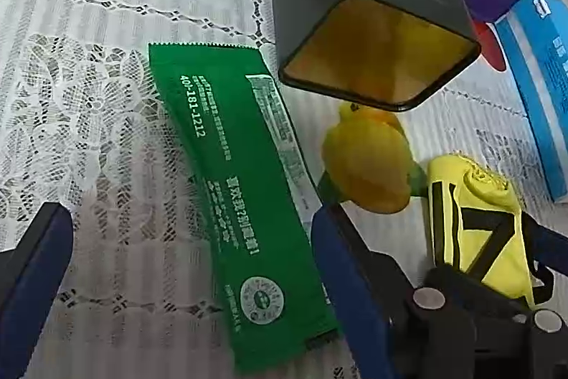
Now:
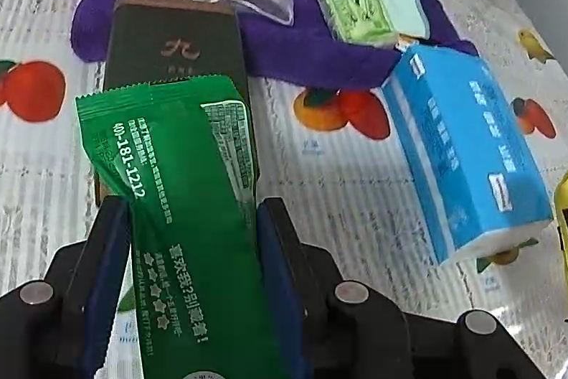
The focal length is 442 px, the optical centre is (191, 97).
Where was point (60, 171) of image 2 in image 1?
[222, 24]
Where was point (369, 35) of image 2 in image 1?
out of view
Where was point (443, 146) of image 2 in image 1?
out of view
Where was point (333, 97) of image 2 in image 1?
hidden
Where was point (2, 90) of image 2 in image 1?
out of view
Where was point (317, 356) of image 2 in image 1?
on the gripper
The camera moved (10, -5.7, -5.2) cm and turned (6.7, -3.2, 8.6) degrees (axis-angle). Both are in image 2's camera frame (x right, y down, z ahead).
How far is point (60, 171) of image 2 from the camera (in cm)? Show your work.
Same point in image 1: (222, 24)
Lens distortion: too large to triangulate
Depth ~ 25.3 cm
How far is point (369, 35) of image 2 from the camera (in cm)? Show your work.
Same point in image 1: out of view, so can't triangulate
Depth ~ 33.8 cm
